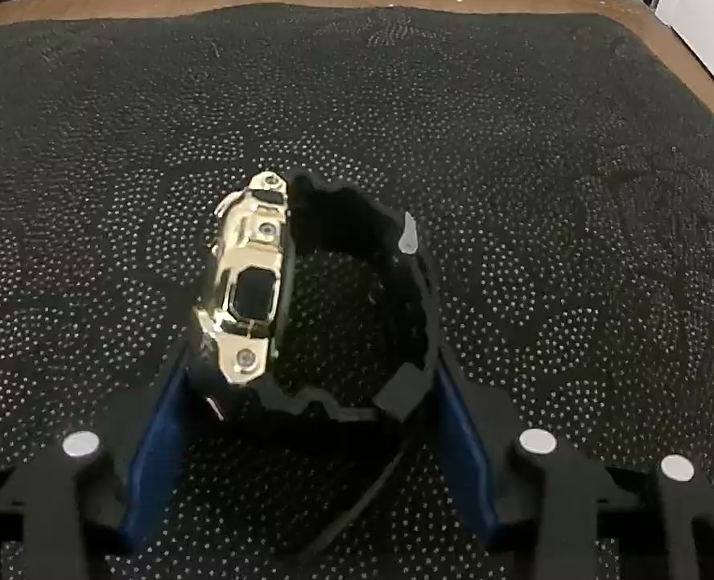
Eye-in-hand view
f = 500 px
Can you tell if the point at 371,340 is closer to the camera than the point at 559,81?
Yes
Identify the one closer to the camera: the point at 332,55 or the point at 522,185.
That would be the point at 522,185.
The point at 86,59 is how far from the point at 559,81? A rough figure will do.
I'd say 231 millimeters.
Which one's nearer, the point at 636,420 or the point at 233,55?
The point at 636,420 is nearer.
